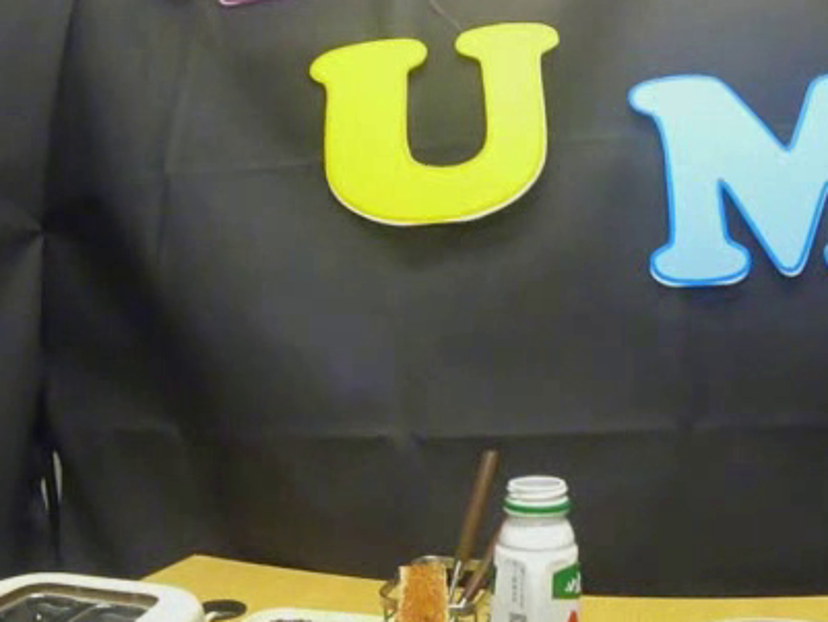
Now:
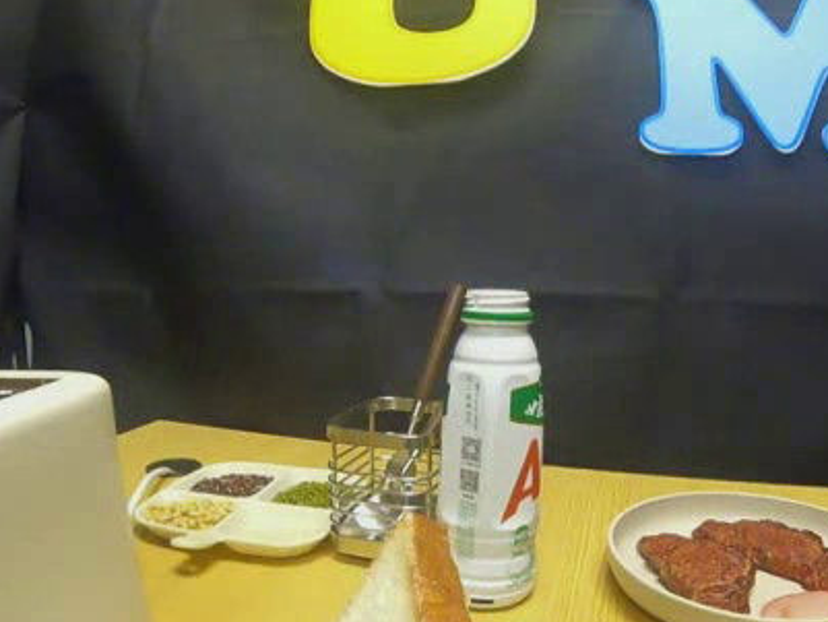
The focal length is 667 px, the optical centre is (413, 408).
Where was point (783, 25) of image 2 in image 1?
[785, 138]
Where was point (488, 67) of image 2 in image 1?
[503, 203]
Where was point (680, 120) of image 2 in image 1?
[689, 250]
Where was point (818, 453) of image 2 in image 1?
out of view
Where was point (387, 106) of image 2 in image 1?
[405, 244]
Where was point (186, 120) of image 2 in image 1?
[207, 256]
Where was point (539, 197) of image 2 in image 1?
[558, 335]
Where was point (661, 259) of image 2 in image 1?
[676, 391]
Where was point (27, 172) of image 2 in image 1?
[49, 300]
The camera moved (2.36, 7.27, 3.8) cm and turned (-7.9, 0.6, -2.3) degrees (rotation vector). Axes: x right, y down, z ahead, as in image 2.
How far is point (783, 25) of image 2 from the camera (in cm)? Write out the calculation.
Match in image 1: (785, 138)
Lens distortion: too large to triangulate
Estimated depth ≈ 53.1 cm
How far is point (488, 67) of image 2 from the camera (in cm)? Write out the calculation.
Match in image 1: (503, 203)
Lens distortion: too large to triangulate
Estimated depth ≈ 64.7 cm
